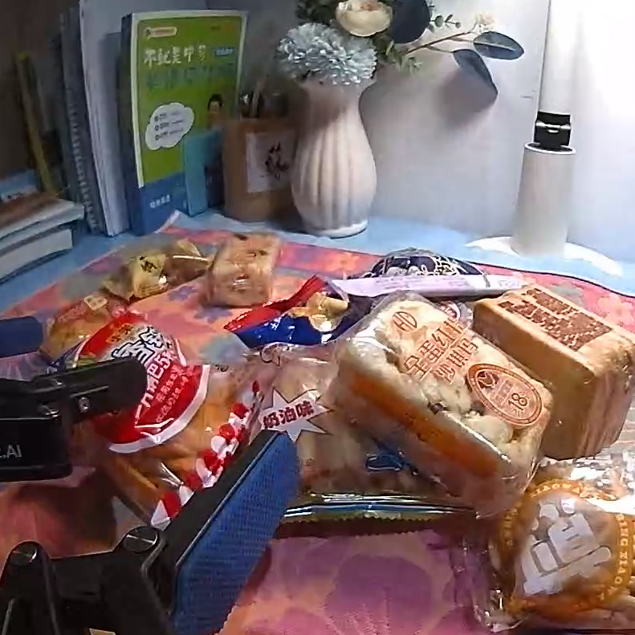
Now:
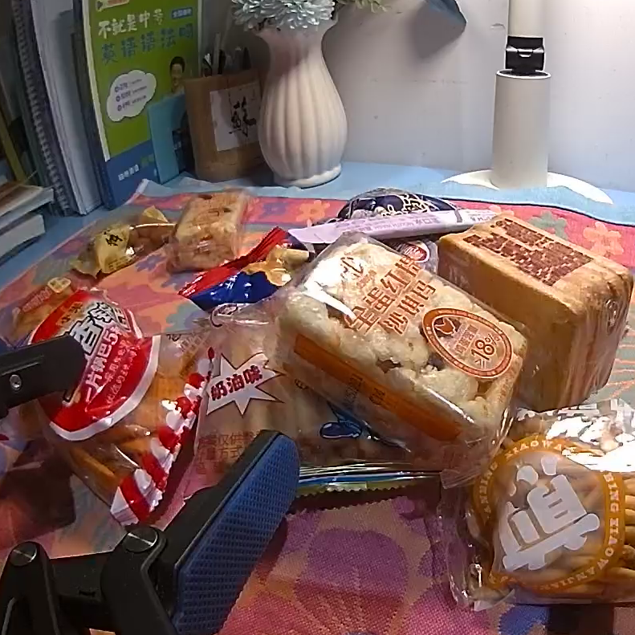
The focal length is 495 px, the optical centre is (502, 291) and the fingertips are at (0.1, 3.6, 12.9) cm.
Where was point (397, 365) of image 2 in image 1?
[445, 409]
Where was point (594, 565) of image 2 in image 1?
[604, 592]
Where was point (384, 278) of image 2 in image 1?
[434, 333]
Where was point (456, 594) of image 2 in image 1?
[479, 615]
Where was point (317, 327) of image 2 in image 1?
[377, 370]
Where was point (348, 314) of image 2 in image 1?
[404, 361]
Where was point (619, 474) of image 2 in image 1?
[628, 516]
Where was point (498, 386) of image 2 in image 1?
[530, 433]
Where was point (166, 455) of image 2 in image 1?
[209, 476]
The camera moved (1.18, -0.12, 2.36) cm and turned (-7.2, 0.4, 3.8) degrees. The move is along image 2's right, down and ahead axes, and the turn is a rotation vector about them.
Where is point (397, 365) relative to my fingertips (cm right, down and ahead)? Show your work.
Match in image 1: (445, 409)
Lens distortion: small
With the camera's turn undone = (445, 409) rotated by (7.2, -0.4, -3.8) degrees = (449, 348)
Disparity in x = 449 - 397 = 52 px
Pixels from centre = 449 - 502 = -53 px
Depth = (focal length × move right - pixels from centre × move ahead) / disparity = (495 × 1.18 - (-53) × 2.36) / 52 = (584.1 - (-125.08)) / 52 = 709.18 / 52 = 13.6 cm
Right of the camera = (x - centre x) × depth / focal length = (397 - 502) × 13.6 / 495 = -2.9 cm
Down from the camera = (y - centre y) × depth / focal length = (365 - 291) × 13.6 / 495 = 2.0 cm
Offset = (right, down, depth) - fingertips = (-2.9, 2.0, 13.6) - (0.1, 3.6, 12.9) = (-3.0, -1.6, 0.7) cm
Is that point where the fingertips would close? maybe
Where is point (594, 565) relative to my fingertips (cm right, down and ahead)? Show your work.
Match in image 1: (604, 592)
Lens distortion: too large to triangulate
Depth ≈ 12.2 cm
Right of the camera ≈ 2.6 cm
Down from the camera ≈ 7.7 cm
Offset = (right, down, depth) - fingertips = (2.6, 7.7, 12.2) - (0.1, 3.6, 12.9) = (2.5, 4.1, -0.7) cm
Is that point where the fingertips would close? no
